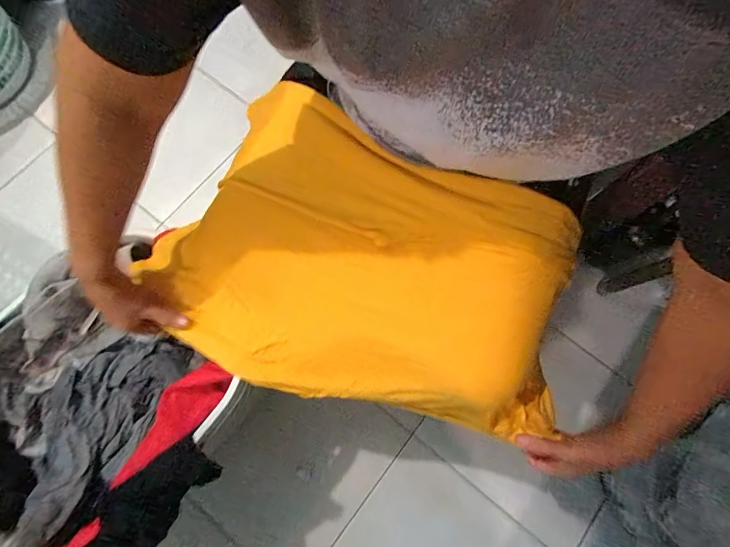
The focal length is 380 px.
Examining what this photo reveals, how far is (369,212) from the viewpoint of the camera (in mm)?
440

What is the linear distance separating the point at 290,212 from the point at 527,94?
27.6 centimetres

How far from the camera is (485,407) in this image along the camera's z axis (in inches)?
17.30

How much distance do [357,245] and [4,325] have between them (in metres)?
0.480

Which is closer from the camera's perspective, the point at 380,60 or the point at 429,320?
the point at 380,60

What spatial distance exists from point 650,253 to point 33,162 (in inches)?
58.05

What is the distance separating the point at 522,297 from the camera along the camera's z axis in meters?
0.414

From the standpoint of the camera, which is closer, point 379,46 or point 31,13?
point 379,46

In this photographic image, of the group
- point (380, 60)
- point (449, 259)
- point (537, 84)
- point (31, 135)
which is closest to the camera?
point (537, 84)

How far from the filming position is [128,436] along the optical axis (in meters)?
0.529

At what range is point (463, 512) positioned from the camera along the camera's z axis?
81.1 centimetres

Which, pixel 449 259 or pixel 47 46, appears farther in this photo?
pixel 47 46

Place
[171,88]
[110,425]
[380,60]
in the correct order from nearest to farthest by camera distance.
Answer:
[380,60], [171,88], [110,425]

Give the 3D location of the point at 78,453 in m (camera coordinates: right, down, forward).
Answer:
(-0.395, 0.248, 0.524)

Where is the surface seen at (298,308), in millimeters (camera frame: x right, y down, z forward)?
(-81, 43, 469)

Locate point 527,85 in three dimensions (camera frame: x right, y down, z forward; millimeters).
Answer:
(110, -127, 258)

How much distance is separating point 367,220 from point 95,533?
18.62 inches

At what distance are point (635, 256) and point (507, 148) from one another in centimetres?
62.1

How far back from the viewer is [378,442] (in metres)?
0.843

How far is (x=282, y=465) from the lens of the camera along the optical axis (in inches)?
31.38

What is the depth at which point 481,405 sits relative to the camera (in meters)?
0.436

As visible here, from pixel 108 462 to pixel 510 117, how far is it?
0.642m

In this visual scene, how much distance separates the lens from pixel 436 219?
0.425 metres
